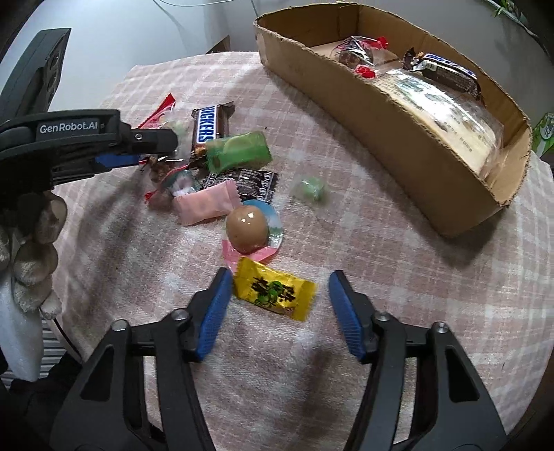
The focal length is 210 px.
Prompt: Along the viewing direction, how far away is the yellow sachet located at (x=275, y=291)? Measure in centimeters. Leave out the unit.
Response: 11.5

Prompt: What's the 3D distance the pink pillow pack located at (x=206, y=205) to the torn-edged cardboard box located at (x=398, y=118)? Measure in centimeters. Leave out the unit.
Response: 12.9

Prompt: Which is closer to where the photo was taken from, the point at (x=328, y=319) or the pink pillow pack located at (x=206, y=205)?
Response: point at (x=328, y=319)

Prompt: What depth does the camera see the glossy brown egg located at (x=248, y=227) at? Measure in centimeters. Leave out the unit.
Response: 12.5

